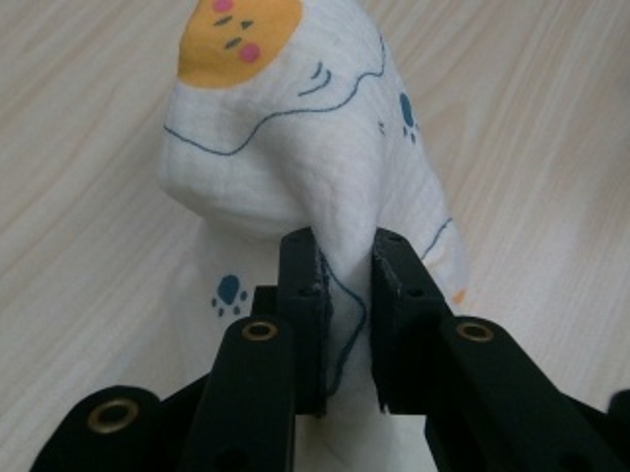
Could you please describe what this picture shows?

A black two-jawed gripper is pinching a white cloth printed with paw prints, blue lines and an orange face, above a pale wood-grain surface.

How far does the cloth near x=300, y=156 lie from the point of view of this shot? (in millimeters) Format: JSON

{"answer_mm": 96}

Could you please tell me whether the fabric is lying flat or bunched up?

The fabric is bunched up.

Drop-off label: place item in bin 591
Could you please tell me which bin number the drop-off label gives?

Bin 591.

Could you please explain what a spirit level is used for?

A spirit level is used to check whether a surface is perfectly horizontal or vertical.

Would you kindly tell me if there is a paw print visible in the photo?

Yes, there is a dark blue paw print visible.

